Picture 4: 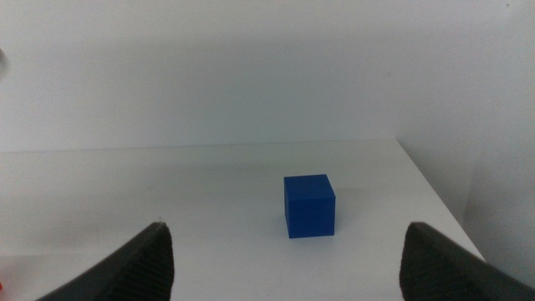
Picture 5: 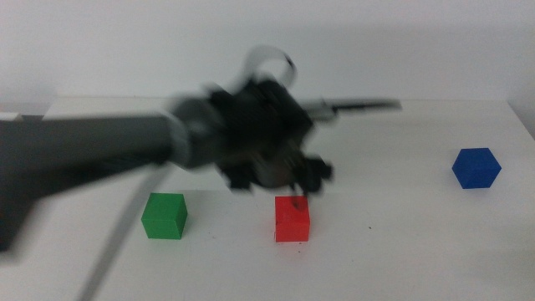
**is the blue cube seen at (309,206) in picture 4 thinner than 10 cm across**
yes

